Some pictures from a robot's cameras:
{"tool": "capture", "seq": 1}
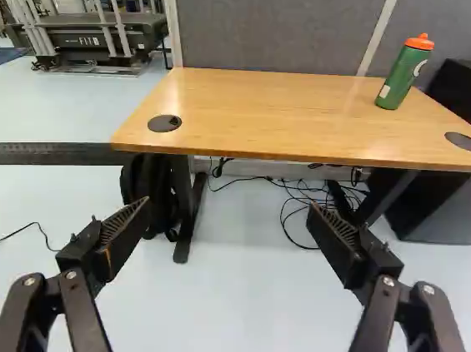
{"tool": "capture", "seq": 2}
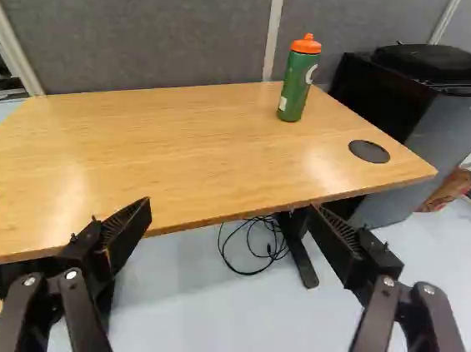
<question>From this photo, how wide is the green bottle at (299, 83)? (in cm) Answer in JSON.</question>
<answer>{"estimate_cm": 7.2}</answer>
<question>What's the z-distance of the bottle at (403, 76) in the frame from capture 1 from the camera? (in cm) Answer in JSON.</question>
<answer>{"estimate_cm": 57.9}</answer>
